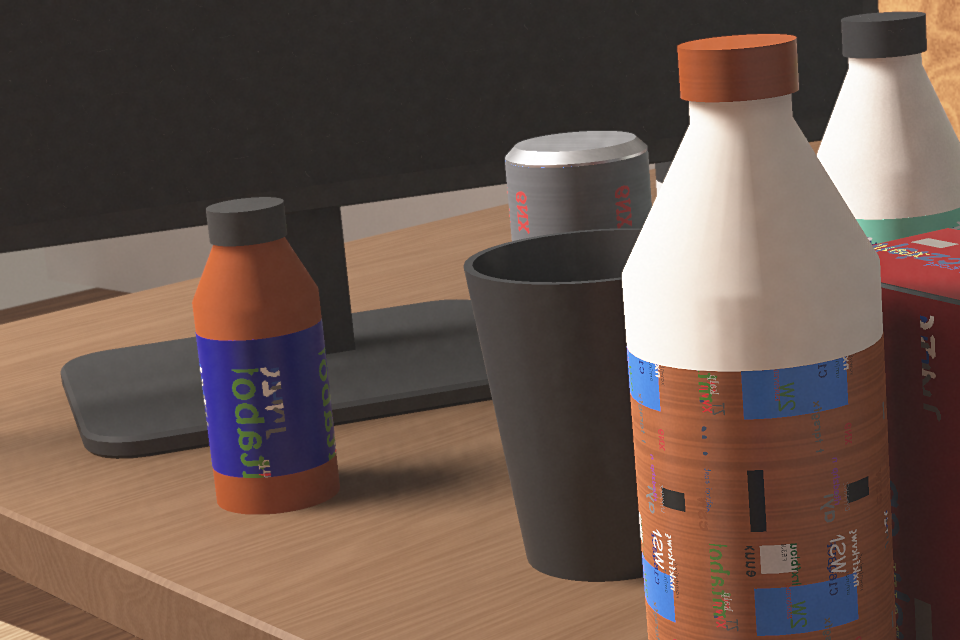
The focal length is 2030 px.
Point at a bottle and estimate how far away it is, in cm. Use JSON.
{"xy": [263, 365], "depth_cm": 77.1}
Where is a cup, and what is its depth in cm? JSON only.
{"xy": [563, 396], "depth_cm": 66.3}
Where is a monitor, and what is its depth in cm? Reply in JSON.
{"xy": [325, 141], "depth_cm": 94.8}
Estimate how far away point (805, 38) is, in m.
1.005
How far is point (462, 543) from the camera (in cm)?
73.4
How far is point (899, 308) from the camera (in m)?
0.544
